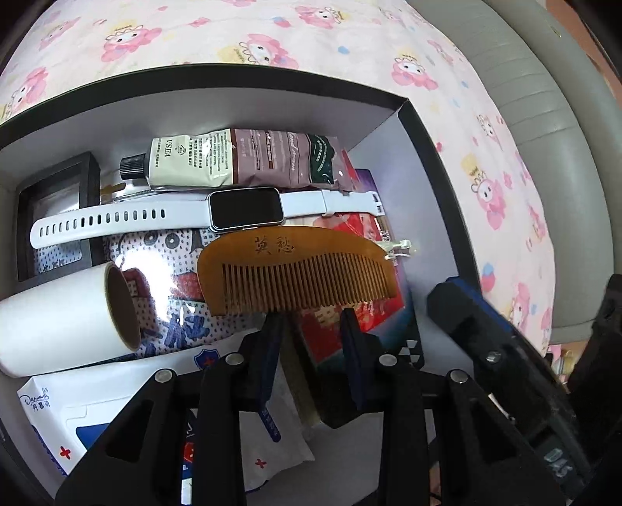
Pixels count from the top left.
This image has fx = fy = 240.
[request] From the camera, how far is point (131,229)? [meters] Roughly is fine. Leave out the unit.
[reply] 0.09
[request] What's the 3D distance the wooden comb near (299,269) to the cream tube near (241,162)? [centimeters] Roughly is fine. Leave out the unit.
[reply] 7
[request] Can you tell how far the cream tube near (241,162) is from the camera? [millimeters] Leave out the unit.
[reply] 122
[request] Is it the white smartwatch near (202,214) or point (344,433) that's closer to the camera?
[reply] white smartwatch near (202,214)
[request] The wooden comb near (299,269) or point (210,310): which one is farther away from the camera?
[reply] wooden comb near (299,269)
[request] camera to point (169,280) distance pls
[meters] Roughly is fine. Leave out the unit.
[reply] 0.11
